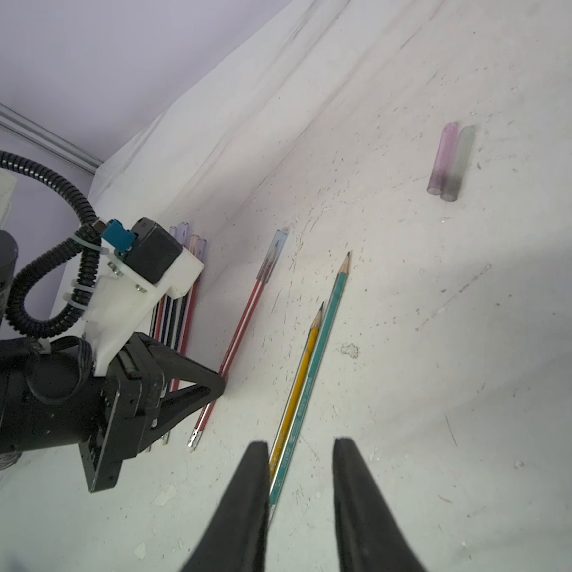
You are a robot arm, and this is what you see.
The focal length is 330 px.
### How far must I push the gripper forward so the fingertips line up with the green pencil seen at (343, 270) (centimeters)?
~15.7 cm

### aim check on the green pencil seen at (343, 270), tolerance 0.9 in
No

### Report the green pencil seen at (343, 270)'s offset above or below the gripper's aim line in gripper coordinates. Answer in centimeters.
Down: 2.3 cm

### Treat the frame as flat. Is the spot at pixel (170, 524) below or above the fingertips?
Below

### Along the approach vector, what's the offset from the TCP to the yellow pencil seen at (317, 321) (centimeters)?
~14.1 cm

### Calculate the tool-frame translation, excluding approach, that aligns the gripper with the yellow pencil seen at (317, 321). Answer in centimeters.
Right: 1.4 cm, then down: 5.4 cm

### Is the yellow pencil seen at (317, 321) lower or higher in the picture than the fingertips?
Higher

